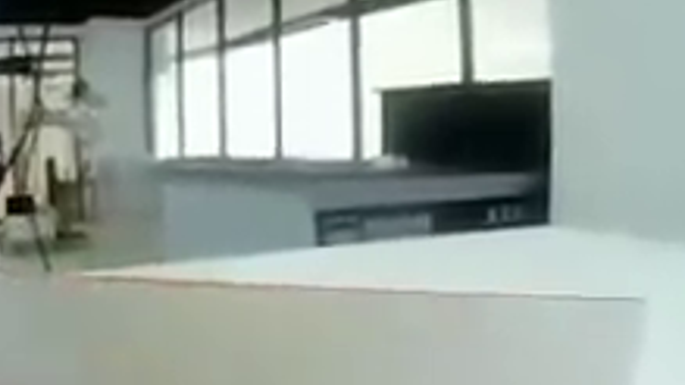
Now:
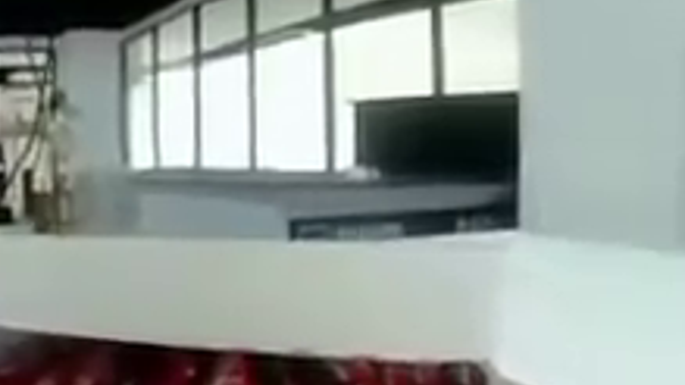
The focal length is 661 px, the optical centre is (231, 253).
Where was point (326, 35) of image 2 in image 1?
[352, 23]
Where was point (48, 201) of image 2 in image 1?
[72, 191]
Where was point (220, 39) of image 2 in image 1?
[245, 26]
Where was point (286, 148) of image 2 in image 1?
[312, 137]
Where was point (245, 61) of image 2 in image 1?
[270, 49]
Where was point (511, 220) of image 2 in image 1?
[543, 213]
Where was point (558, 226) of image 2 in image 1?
[594, 221]
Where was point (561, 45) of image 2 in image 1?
[593, 33]
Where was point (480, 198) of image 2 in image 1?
[511, 189]
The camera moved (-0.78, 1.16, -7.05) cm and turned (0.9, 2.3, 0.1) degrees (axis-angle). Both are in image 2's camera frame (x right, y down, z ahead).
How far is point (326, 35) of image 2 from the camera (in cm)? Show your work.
Match in image 1: (352, 23)
Lens distortion: too large to triangulate
Estimated depth ≈ 407.1 cm
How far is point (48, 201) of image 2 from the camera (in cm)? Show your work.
Match in image 1: (72, 191)
Lens distortion: small
With the camera's turn undone = (72, 191) rotated by (-0.9, -2.3, -0.1) degrees = (44, 201)
Disparity in x = 44 - 48 = -4 px, too small to triangulate
Estimated depth ≈ 450.7 cm
